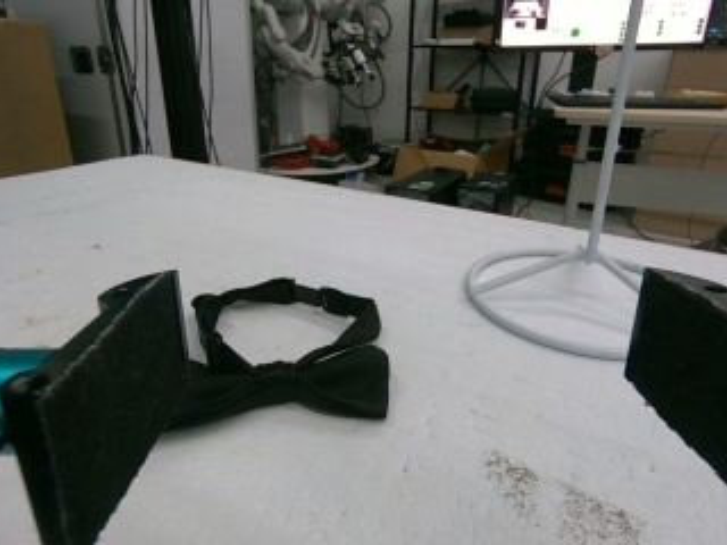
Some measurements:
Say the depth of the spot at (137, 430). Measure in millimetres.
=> Its depth is about 74 mm.
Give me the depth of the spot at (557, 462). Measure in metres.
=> About 0.178 m.
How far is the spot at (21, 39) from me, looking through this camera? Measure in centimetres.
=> Around 167.1 cm.
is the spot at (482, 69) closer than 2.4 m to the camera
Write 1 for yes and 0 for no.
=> 0
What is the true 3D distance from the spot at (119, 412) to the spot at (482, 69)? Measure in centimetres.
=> My estimate is 344.9 cm.
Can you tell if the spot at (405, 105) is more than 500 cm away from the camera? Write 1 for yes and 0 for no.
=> 0
